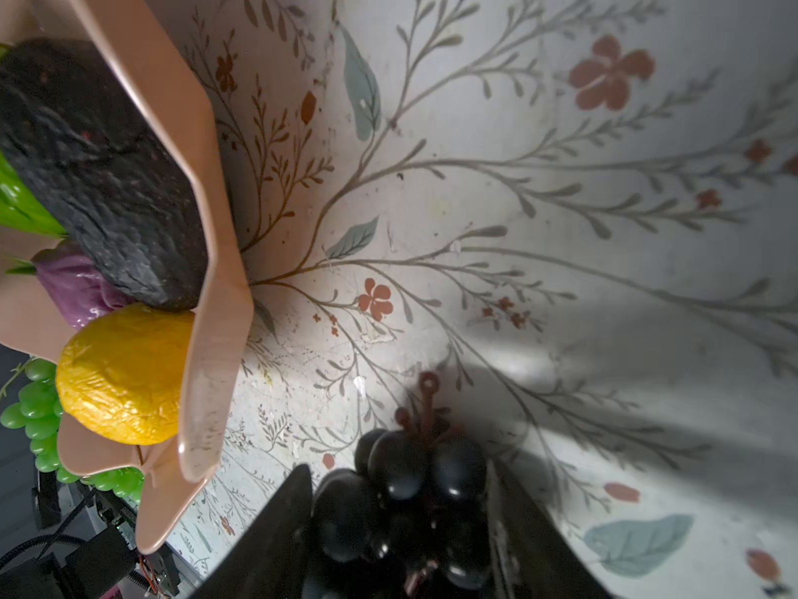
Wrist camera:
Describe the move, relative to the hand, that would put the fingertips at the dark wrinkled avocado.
Left: 3.9 inches / up: 3.1 inches / forward: 1.8 inches.
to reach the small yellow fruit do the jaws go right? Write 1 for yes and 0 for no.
0
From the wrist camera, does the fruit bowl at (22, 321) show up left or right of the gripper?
Left.
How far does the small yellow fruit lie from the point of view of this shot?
About 4.7 inches.
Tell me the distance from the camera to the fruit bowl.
About 7.8 inches.
